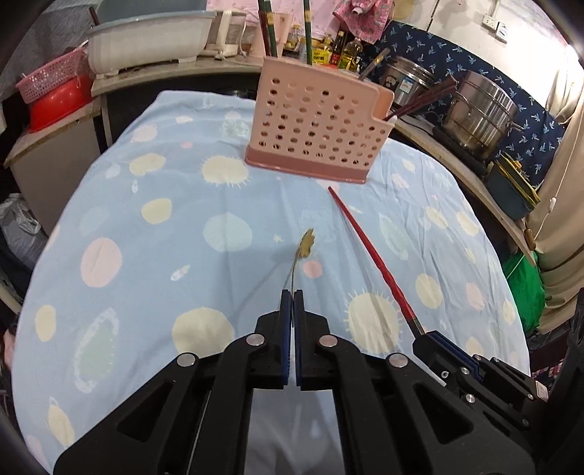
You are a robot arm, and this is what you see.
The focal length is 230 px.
| camera range to pixel 236,73 | 60 centimeters |
| camera range gap pixel 200,175 over pixel 270,246 | 4 centimeters |
| closer: pixel 296,90 or pixel 345,55 | pixel 296,90 |
| farther of pixel 190,285 and pixel 377,175 | pixel 377,175 |
